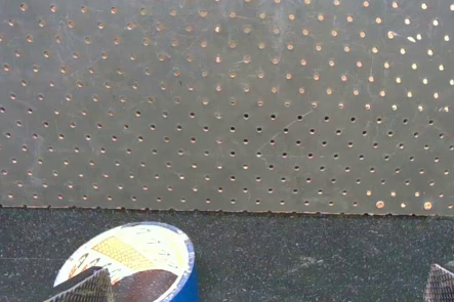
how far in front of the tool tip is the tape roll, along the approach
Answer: Roughly 0.135m.
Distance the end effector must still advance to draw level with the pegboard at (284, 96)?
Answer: Roughly 0.233m.
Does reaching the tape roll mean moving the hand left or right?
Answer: Left.
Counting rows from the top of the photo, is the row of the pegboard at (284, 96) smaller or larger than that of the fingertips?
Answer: Smaller.
